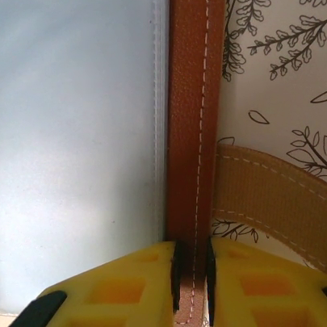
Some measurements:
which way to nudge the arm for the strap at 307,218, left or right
Right.
